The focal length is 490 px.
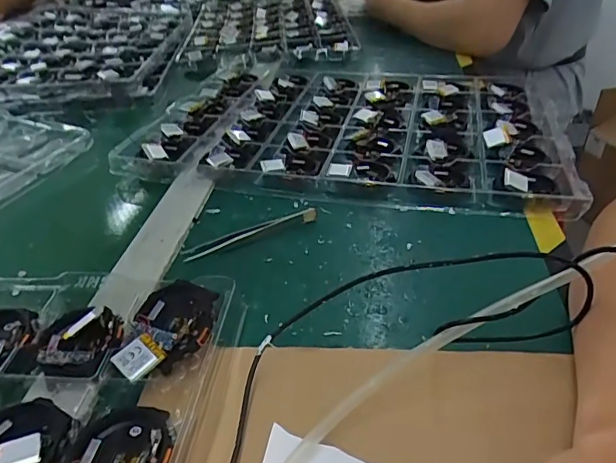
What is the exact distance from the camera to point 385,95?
61.7 centimetres

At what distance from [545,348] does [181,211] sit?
0.991ft

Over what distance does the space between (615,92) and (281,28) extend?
46.88 inches

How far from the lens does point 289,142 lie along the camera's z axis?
0.506 metres

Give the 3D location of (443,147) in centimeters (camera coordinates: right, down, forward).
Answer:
(13.6, -8.4, 49.2)

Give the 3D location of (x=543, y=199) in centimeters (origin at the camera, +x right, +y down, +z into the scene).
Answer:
(19.4, -2.7, 40.2)

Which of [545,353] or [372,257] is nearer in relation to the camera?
[545,353]

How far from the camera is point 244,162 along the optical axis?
1.623ft

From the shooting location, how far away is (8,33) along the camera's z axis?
2.745 feet

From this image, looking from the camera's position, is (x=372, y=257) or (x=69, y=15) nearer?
(x=372, y=257)

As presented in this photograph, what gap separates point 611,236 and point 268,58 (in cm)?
56.0

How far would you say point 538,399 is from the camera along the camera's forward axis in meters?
0.261

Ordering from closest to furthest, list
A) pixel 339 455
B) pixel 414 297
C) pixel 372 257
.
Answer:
pixel 339 455 < pixel 414 297 < pixel 372 257

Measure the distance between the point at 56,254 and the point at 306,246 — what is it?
0.420m

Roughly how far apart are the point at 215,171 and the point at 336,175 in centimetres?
11.7

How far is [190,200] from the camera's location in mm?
449

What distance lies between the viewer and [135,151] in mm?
497

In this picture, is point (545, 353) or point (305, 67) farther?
point (305, 67)

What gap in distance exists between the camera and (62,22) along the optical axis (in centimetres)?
92.2

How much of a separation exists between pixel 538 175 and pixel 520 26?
50.1cm

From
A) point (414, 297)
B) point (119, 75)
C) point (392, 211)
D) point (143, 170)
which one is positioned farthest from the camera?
point (119, 75)

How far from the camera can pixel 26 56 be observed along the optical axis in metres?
0.763

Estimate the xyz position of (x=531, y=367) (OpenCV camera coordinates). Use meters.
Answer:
(0.127, 0.077, 0.279)
